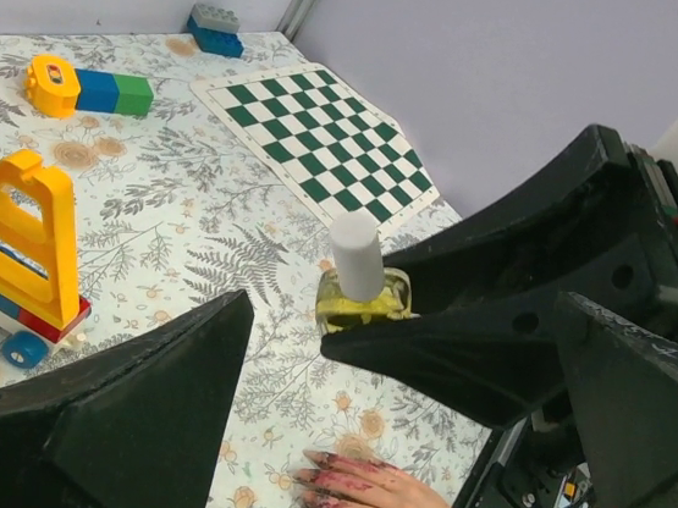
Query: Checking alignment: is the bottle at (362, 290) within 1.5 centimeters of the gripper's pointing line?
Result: no
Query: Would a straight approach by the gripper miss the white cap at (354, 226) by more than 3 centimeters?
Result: no
